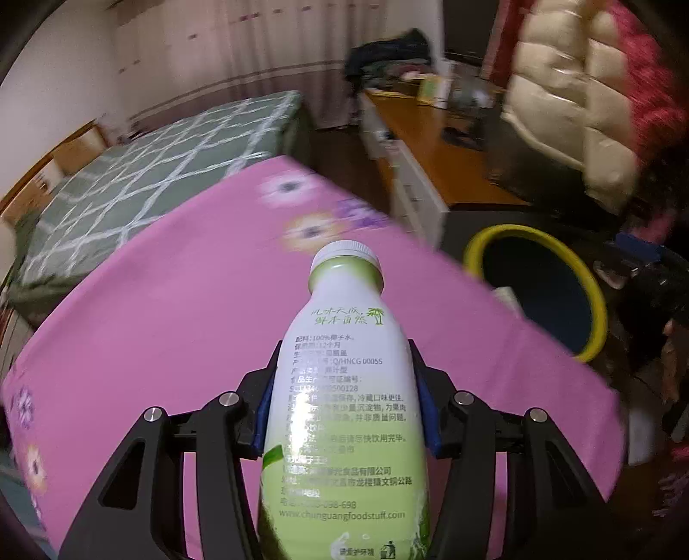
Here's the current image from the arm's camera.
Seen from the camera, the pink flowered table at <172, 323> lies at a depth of 0.207 m.
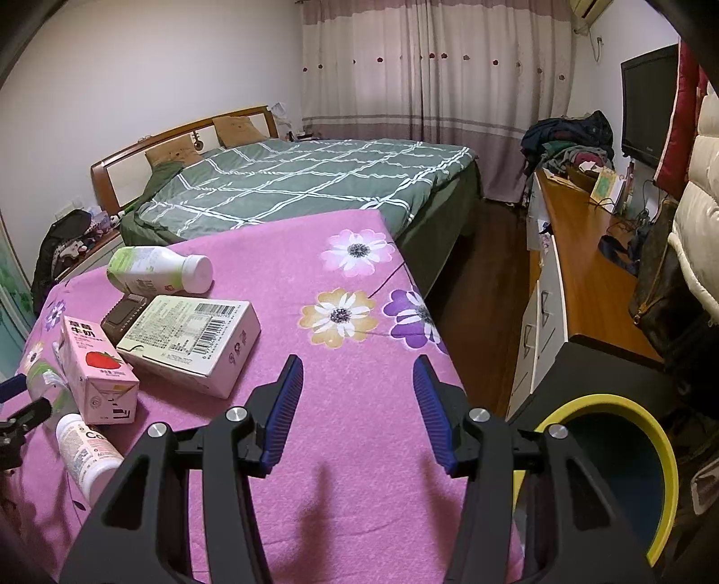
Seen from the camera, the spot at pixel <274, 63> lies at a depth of 2.130 m.
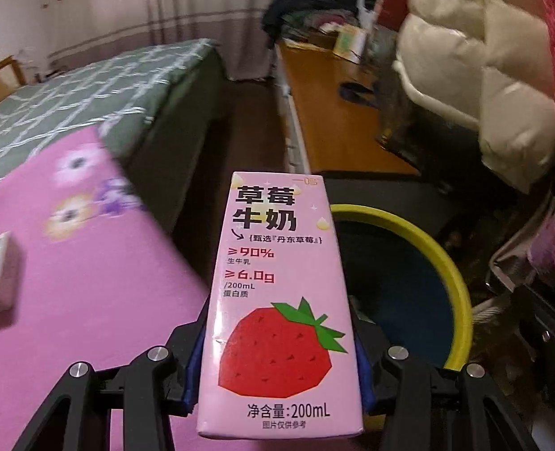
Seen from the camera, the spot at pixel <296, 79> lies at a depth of 0.974 m.
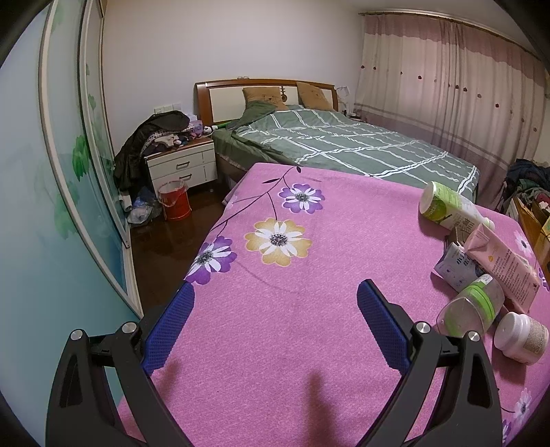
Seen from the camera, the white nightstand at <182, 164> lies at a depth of 1.533 m.
